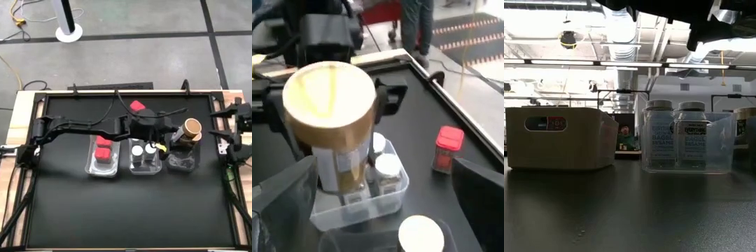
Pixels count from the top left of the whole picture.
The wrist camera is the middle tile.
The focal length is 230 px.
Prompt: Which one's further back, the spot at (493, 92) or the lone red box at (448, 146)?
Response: The spot at (493, 92) is the farther one.

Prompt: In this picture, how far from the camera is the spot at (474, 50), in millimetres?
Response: I'd say 2997 mm.

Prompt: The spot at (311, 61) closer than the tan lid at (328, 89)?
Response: No.

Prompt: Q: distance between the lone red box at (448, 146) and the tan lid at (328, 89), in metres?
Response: I get 0.373 m.

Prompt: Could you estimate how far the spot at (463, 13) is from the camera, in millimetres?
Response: About 4042 mm.

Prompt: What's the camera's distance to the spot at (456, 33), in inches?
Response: About 136.4 in from the camera.

